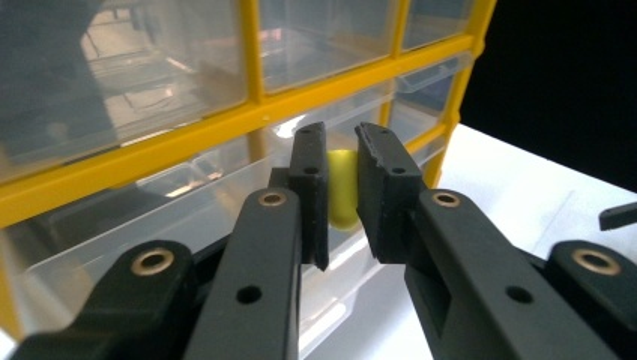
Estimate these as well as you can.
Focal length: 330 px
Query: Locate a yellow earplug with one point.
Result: column 343, row 197
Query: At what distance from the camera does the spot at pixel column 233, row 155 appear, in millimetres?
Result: 191
